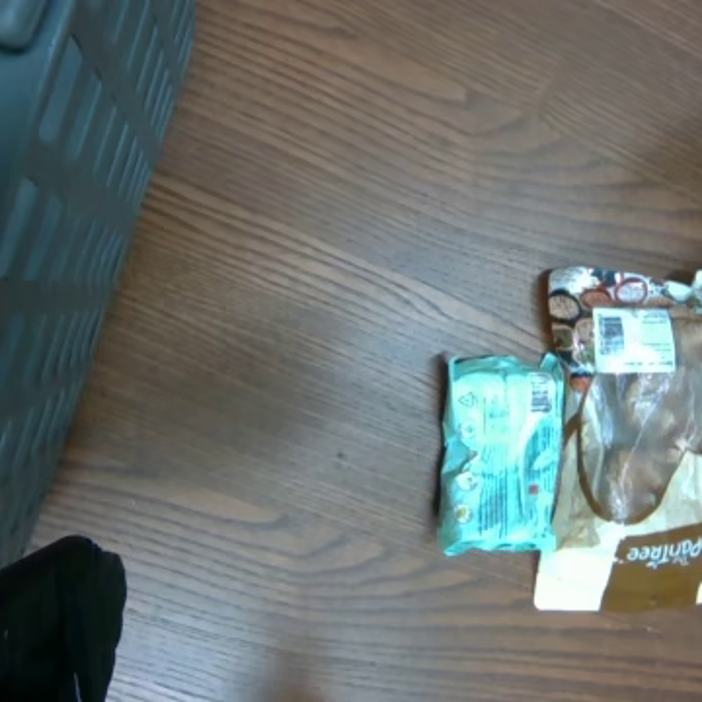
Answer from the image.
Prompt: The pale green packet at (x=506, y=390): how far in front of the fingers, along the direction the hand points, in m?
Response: About 0.262 m

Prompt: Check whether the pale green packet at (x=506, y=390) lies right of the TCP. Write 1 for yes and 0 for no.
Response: 1

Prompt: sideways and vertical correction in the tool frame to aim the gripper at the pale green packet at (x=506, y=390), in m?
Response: Right by 0.054 m; down by 0.116 m

